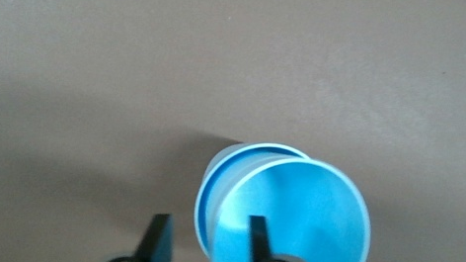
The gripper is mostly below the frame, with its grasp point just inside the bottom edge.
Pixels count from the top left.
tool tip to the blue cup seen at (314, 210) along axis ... 0.072 m
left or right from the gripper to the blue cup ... Right
